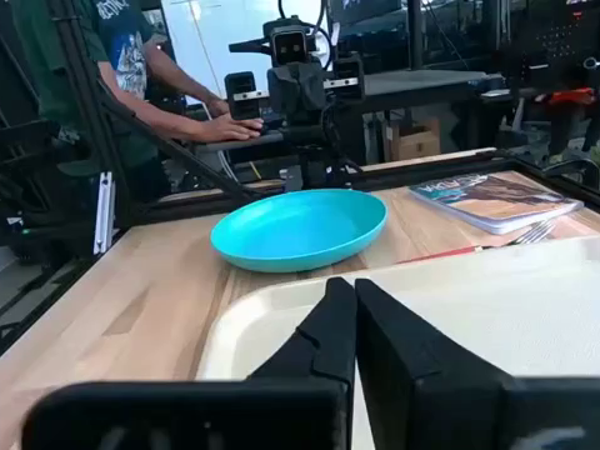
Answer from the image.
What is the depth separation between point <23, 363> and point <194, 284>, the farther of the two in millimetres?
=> 102
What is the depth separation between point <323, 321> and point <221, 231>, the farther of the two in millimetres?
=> 507
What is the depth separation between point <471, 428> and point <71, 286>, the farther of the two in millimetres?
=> 531
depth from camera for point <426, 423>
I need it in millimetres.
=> 53
